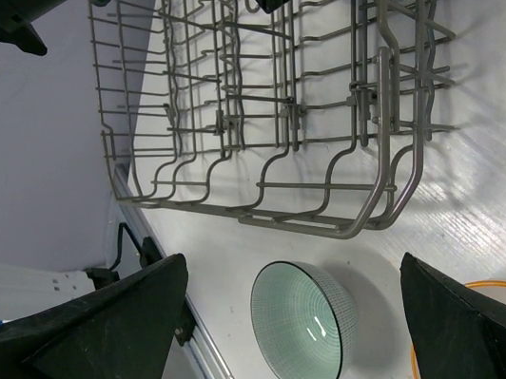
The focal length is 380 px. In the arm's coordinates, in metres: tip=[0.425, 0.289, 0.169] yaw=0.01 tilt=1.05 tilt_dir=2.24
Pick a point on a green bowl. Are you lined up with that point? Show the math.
Green bowl: at (302, 324)
Going straight down, the gripper lands at: (466, 225)
Offset right in the picture ≈ -0.142 m
Offset up in the picture ≈ -0.108 m
Picture right, in the arm's axes = (cos(yaw), sin(yaw)) = (cos(0.01), sin(0.01)) = (1.000, 0.010)
Picture up, in the arm's axes = (-sin(yaw), cos(yaw)) = (-0.010, 1.000)
Move = offset right · picture right + offset up · picture up = -0.142 · (1.000, 0.010) + (-0.108) · (-0.010, 1.000) = (-0.141, -0.109) m
Target = tip + move = (0.425, 0.289) + (-0.141, -0.109) = (0.284, 0.180) m
Length of the move = √((-0.141)² + (-0.109)²) = 0.178 m
Lined up (within 0.02 m)? 0.178 ≥ 0.02, so no
